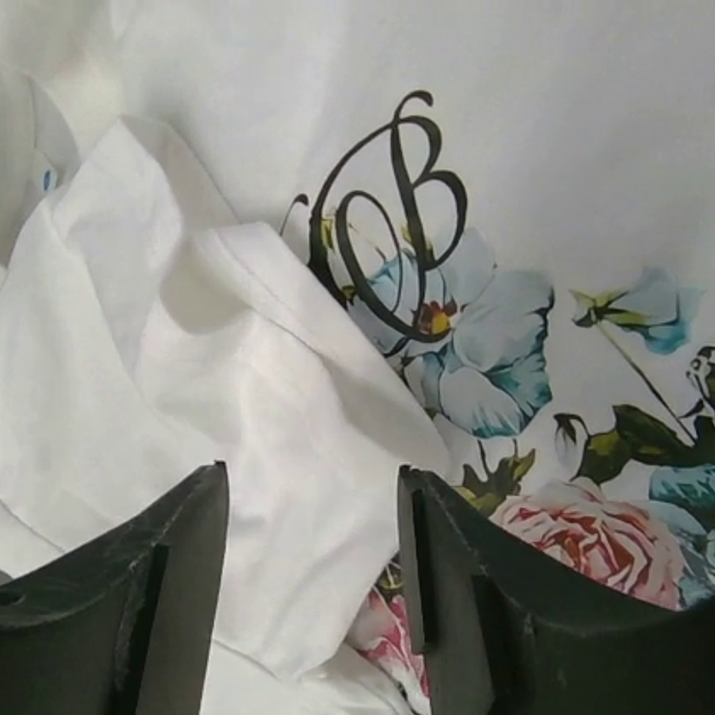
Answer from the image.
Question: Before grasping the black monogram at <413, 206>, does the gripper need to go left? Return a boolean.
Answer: False

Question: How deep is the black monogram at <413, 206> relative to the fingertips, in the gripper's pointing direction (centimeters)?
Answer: Approx. 7.8 centimeters.

